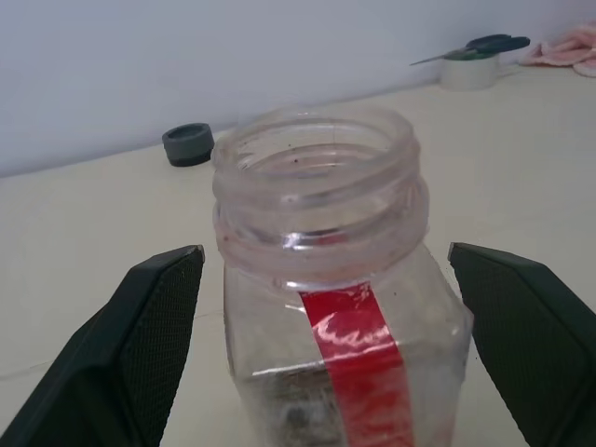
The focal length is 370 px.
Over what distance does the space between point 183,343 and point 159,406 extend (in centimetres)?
1.6

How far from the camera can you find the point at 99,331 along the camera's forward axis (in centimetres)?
6.2

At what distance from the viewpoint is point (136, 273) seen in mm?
75

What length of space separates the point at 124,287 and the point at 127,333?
0.52 inches

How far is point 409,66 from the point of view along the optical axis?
60.3cm

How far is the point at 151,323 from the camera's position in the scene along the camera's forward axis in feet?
0.221

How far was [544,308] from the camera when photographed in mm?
66

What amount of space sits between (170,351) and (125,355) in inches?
0.66

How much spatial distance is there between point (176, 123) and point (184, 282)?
0.517 metres

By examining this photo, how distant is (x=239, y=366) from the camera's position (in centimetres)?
8.3

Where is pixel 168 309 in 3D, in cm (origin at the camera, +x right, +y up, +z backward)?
(-2.7, -1.7, -7.5)

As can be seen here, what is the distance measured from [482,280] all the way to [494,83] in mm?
609

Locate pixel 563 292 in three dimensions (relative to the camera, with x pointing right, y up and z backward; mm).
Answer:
(50, -13, -69)

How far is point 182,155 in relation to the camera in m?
0.462

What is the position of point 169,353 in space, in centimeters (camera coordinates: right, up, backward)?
(-2.6, -2.6, -7.5)

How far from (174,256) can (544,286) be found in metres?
0.078

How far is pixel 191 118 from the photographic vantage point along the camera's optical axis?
552mm

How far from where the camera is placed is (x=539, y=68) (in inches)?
23.91
